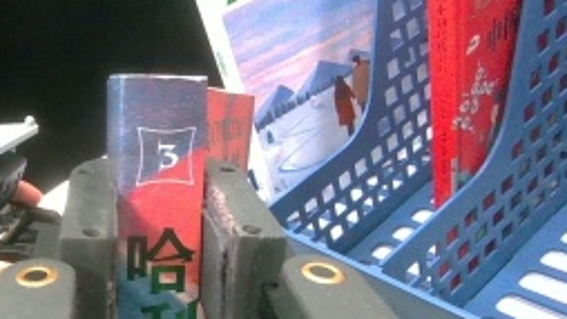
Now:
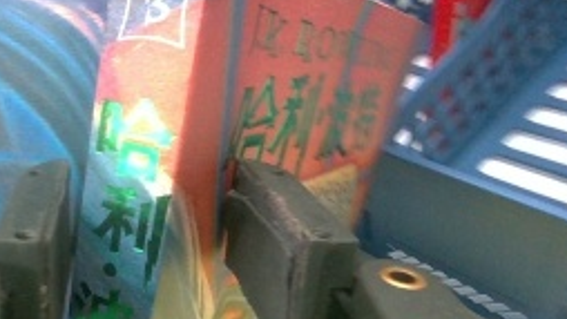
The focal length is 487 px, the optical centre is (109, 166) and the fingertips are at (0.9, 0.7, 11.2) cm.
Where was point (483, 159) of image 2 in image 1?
[502, 299]
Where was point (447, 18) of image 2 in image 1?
[446, 171]
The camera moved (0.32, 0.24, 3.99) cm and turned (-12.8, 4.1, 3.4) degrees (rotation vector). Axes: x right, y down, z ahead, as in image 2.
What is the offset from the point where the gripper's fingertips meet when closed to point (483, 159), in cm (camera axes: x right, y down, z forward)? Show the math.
Same point in image 1: (502, 299)
Lens distortion: small
Without the rotation = (502, 299) rotated by (12.8, -4.1, -3.4) degrees = (441, 163)
Shift in x = 441 - 483 = -42 px
Pixels from centre = 441 - 109 = 332 px
Depth = (focal length * move right - pixels from centre * move ahead) / shift = (487 * 0.32 - 332 * 3.99) / (-42) = (155.84 - 1324.68) / (-42) = -1168.84 / (-42) = 27.8 cm
Right of the camera ~ 21.7 cm
Down from the camera ~ -0.4 cm
From the fingertips = (right, down, depth) - fingertips = (21.7, -0.4, 27.8) - (0.9, 0.7, 11.2) = (20.8, -1.1, 16.6) cm
Between the fingers? no
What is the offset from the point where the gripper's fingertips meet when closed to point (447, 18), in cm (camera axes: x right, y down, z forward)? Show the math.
Same point in image 1: (446, 171)
Lens distortion: small
Without the rotation = (446, 171) rotated by (12.8, -4.1, -3.4) degrees = (401, 44)
Shift in x = 401 - 447 = -46 px
Pixels from centre = 401 - 109 = 292 px
Depth = (focal length * move right - pixels from centre * move ahead) / shift = (487 * 0.32 - 292 * 3.99) / (-46) = (155.84 - 1165.08) / (-46) = -1009.24 / (-46) = 21.9 cm
Right of the camera ~ 15.4 cm
Down from the camera ~ -6.8 cm
From the fingertips = (right, down, depth) - fingertips = (15.4, -6.8, 21.9) - (0.9, 0.7, 11.2) = (14.5, -7.5, 10.7) cm
Between the fingers? no
